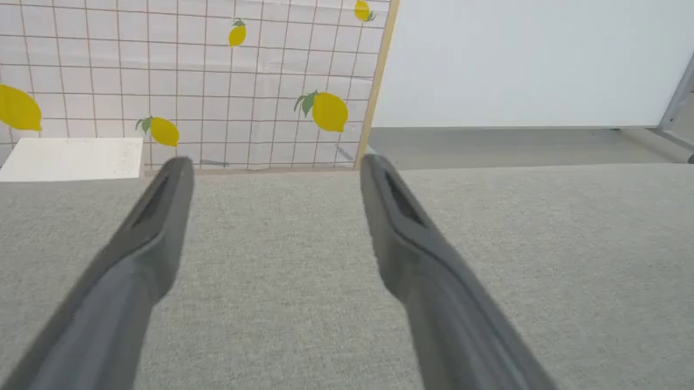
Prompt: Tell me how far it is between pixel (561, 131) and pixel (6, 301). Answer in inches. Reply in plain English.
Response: The vector from pixel (561, 131) to pixel (6, 301) has a length of 57.9 inches.

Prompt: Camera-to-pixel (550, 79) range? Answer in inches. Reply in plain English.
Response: From the lens, pixel (550, 79) is about 48.9 inches away.

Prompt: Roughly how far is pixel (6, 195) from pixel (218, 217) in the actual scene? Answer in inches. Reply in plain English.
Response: Taking depth into account, pixel (6, 195) and pixel (218, 217) are 5.7 inches apart.

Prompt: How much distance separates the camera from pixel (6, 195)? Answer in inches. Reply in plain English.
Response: The distance between the lens and pixel (6, 195) is 10.0 inches.

